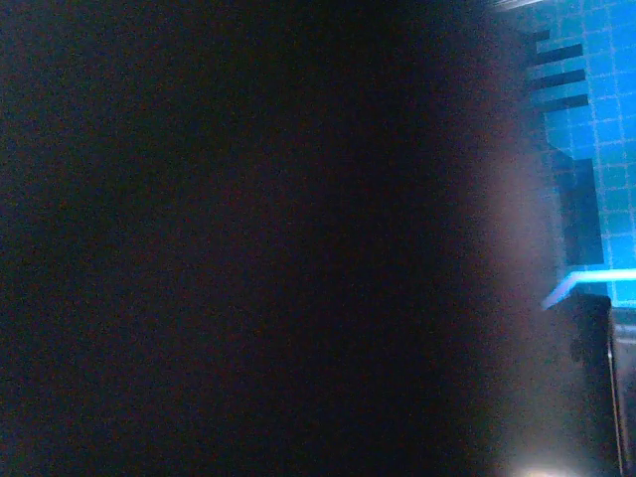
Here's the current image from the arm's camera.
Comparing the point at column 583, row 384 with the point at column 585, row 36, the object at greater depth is the point at column 585, row 36.
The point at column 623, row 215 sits 61.1 cm from the camera.
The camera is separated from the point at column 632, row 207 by 60.7 cm.
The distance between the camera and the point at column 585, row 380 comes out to 10.3 cm.
